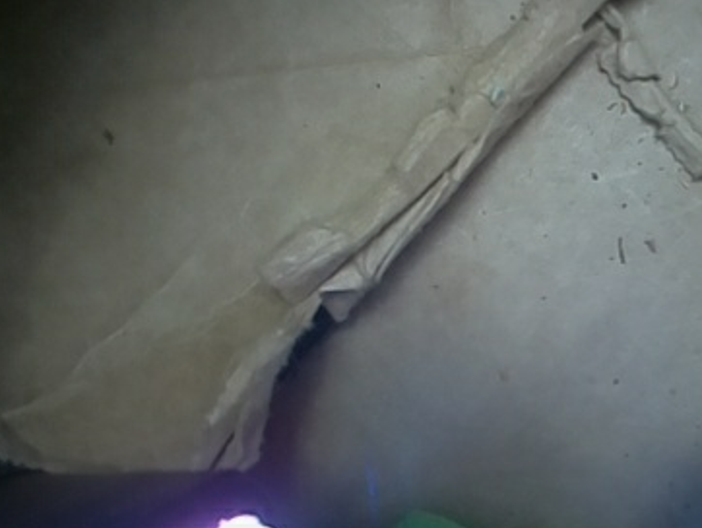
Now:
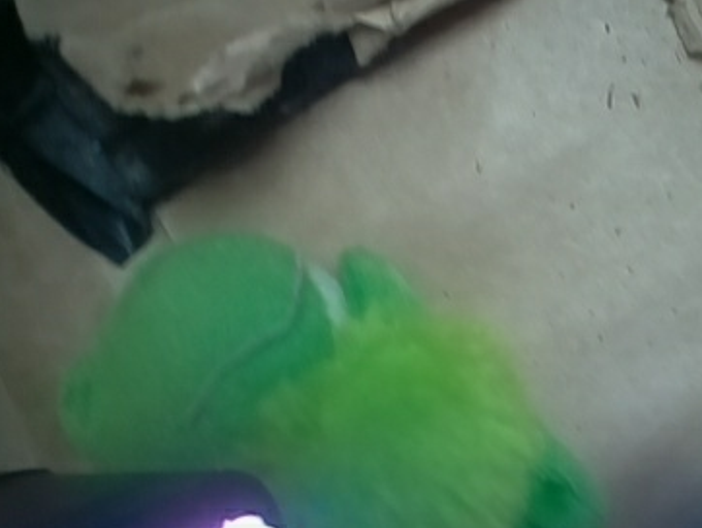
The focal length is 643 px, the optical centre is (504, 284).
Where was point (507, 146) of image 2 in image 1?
[526, 343]
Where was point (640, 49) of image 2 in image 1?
[639, 189]
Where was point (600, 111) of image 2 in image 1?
[615, 272]
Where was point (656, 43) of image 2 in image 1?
[654, 177]
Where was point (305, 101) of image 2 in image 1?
[292, 363]
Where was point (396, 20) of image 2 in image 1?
[366, 274]
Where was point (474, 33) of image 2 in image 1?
[450, 232]
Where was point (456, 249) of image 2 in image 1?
[508, 467]
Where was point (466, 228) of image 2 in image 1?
[511, 442]
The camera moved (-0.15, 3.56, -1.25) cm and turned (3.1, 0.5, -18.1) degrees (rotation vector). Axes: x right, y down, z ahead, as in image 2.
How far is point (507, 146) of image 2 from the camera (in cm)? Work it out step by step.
In image 1: (526, 343)
Lens distortion: small
With the camera's turn undone = (526, 343) rotated by (-3.1, -0.5, 18.1) degrees = (496, 381)
Parallax in y = 381 - 146 = 235 px
Pixels from centre = 381 - 284 = 97 px
Depth = (focal length × move down - pixels from centre × move ahead) / parallax = (643 × 3.56 - 97 × (-1.25)) / 235 = (2289.08 - (-121.25)) / 235 = 2410.33 / 235 = 10.3 cm
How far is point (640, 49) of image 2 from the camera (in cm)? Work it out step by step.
In image 1: (639, 189)
Lens distortion: small
With the camera's turn undone = (639, 189) rotated by (-3.1, -0.5, 18.1) degrees = (650, 269)
Parallax in y = 269 - 49 = 220 px
Pixels from centre = 269 - 284 = -15 px
Depth = (focal length × move down - pixels from centre × move ahead) / parallax = (643 × 3.56 - (-15) × (-1.25)) / 220 = (2289.08 - 18.75) / 220 = 2270.33 / 220 = 10.3 cm
